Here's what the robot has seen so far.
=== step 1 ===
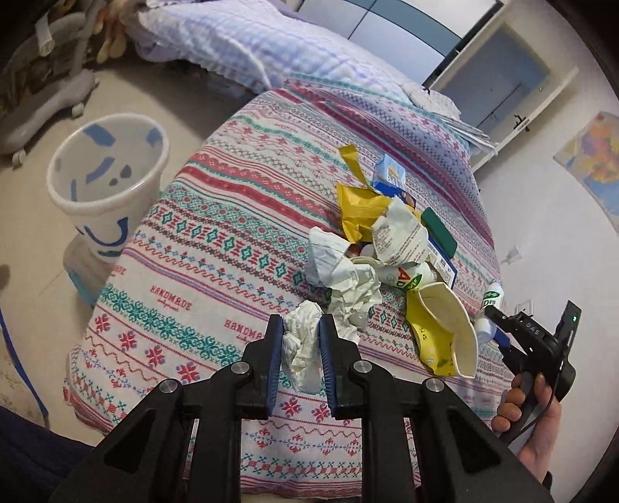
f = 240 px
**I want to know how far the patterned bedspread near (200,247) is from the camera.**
0.189 m

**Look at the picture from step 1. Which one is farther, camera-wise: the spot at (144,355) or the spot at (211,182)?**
the spot at (211,182)

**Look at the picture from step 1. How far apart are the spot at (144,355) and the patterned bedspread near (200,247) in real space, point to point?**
0.101 m

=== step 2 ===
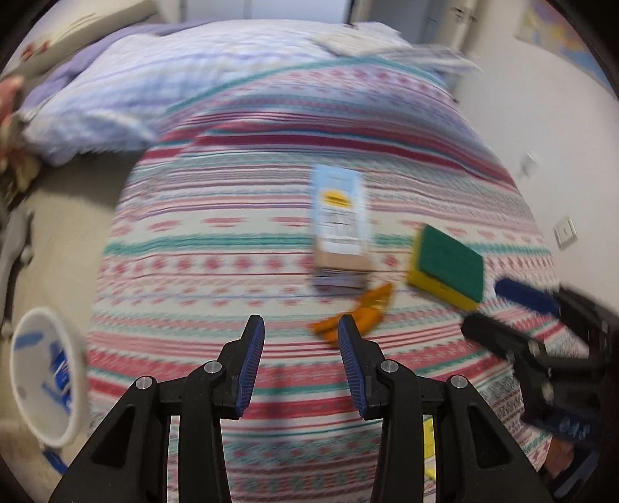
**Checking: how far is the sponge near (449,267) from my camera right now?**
0.193 m

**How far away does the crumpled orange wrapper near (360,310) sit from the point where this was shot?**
0.191 m

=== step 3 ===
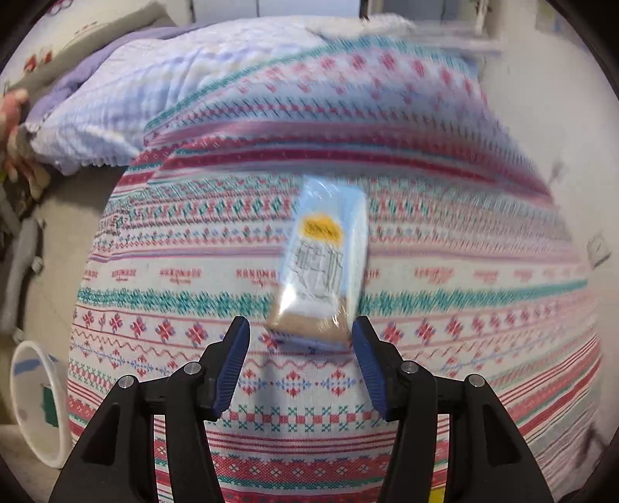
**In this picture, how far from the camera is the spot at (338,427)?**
0.128 m

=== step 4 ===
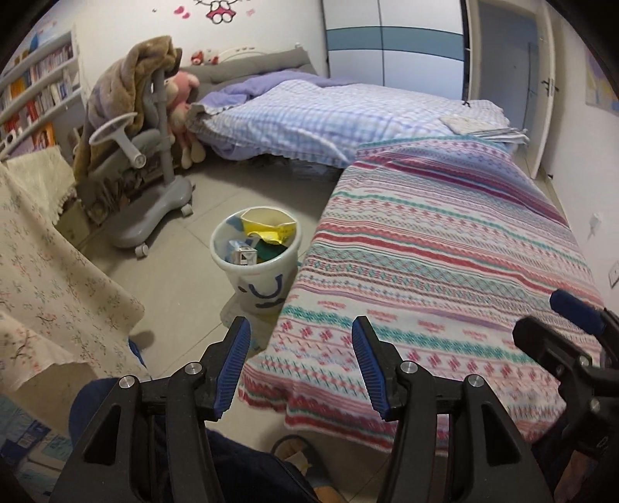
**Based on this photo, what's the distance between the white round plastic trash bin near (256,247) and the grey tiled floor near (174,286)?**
0.544 m

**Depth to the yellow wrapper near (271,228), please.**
0.461 m

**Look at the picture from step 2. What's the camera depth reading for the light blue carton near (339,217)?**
0.201 m

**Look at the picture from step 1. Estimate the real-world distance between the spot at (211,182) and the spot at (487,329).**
0.378 m

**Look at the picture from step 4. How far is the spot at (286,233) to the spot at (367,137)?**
0.469 m

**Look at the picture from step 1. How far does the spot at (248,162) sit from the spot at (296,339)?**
0.226 m

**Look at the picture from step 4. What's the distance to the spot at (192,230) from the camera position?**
1.024 m

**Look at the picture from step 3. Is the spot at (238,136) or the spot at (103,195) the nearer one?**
the spot at (238,136)

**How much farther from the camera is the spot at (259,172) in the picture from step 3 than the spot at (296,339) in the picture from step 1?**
0.106 m

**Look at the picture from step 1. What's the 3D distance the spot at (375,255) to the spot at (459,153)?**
0.387 m

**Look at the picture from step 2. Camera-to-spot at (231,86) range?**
0.277 m

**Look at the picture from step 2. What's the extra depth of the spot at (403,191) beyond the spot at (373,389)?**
0.204 m

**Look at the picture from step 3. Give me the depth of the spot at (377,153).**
0.220 m

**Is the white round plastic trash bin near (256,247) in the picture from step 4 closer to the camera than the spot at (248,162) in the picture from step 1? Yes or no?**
no

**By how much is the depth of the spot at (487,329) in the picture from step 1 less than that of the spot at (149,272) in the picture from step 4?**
0.620 m

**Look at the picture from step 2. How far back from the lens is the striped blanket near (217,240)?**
0.218 m

